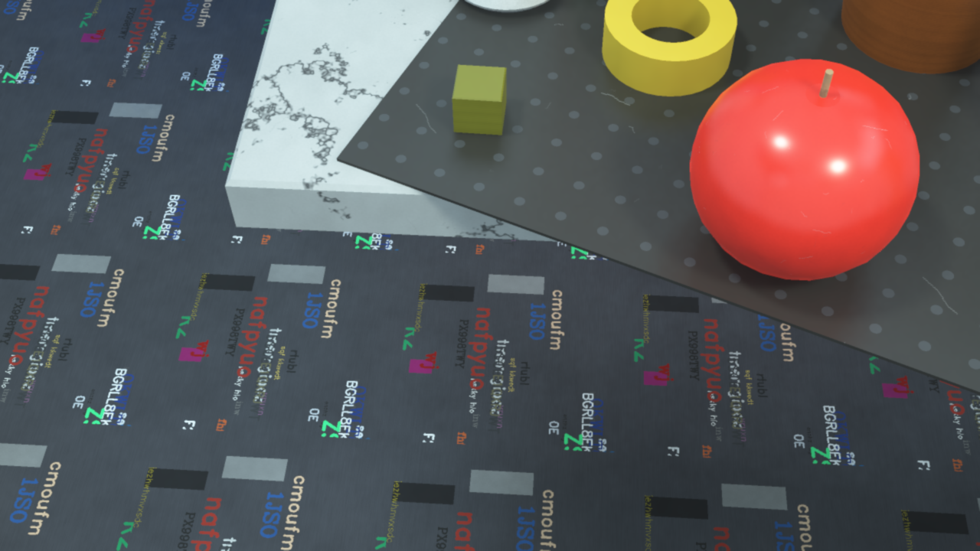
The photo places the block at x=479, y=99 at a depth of 465 mm.
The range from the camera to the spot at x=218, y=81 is 1479 mm.
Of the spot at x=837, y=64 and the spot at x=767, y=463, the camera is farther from the spot at x=767, y=463.
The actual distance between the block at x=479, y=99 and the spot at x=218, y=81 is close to 1080 mm.
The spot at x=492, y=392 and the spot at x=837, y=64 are 821 mm apart.
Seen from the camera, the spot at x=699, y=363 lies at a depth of 1216 mm.
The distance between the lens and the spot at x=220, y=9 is 1562 mm.
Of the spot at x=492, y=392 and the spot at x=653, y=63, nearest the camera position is the spot at x=653, y=63.
